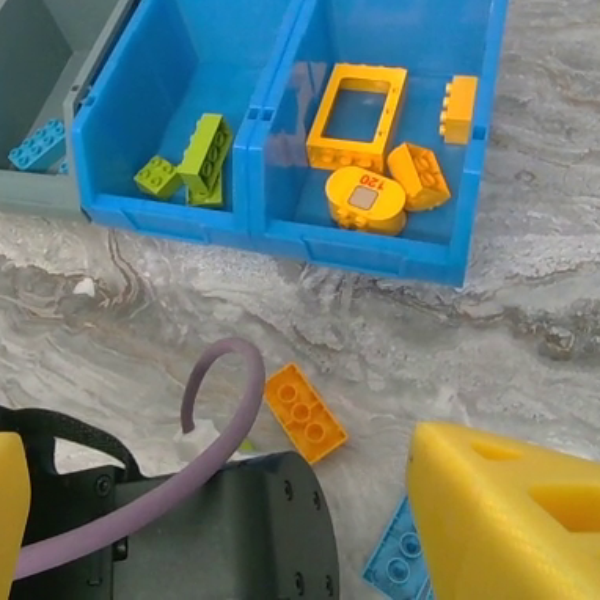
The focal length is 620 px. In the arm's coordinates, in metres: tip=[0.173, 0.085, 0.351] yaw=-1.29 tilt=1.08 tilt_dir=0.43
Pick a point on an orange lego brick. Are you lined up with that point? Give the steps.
Orange lego brick: at (296, 404)
Where the gripper would land, going straight down: (323, 558)
Offset right in the picture ≈ -0.028 m
Offset up in the picture ≈ 0.114 m
Picture right, in the arm's axes = (cos(yaw), sin(yaw)) = (cos(-1.29), sin(-1.29)) = (0.277, -0.961)
Picture up, in the arm's axes = (-sin(yaw), cos(yaw)) = (0.961, 0.277)
Move = offset right × picture right + offset up × picture up = -0.028 × (0.277, -0.961) + 0.114 × (0.961, 0.277) = (0.102, 0.058) m
New position = tip + move = (0.173, 0.085) + (0.102, 0.058) = (0.275, 0.143) m
Distance to move = √(0.102² + 0.058²) = 0.117 m
Lined up (within 0.02 m)? 0.117 ≥ 0.02, so no
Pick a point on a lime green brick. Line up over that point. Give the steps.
Lime green brick: at (209, 145)
Where the gripper would land, going straight down: (323, 558)
Offset right in the picture ≈ -0.077 m
Offset up in the picture ≈ 0.332 m
Picture right, in the arm's axes = (cos(yaw), sin(yaw)) = (cos(-1.29), sin(-1.29)) = (0.277, -0.961)
Picture up, in the arm's axes = (-sin(yaw), cos(yaw)) = (0.961, 0.277)
Move = offset right × picture right + offset up × picture up = -0.077 × (0.277, -0.961) + 0.332 × (0.961, 0.277) = (0.298, 0.166) m
New position = tip + move = (0.173, 0.085) + (0.298, 0.166) = (0.471, 0.251) m
Distance to move = √(0.298² + 0.166²) = 0.341 m
Lined up to begin with (within 0.02 m)? 0.341 ≥ 0.02, so no
